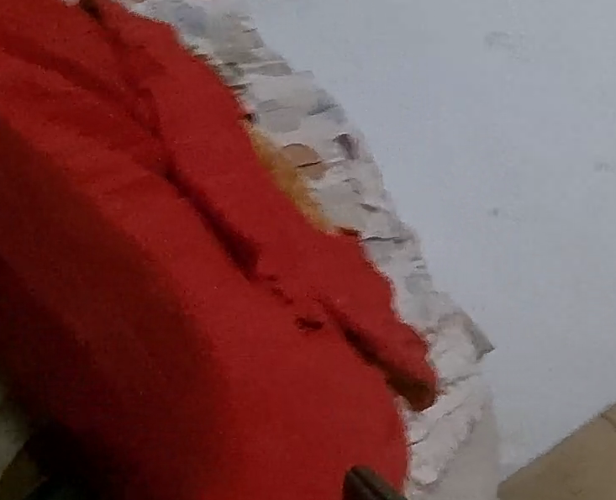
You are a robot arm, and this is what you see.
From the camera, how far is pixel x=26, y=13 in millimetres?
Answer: Around 315 millimeters.
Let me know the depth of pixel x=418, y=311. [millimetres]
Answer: It's roughly 762 millimeters from the lens.
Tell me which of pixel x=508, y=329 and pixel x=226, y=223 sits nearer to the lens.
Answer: Going with pixel x=226, y=223.
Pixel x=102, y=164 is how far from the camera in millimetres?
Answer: Depth: 279 millimeters.
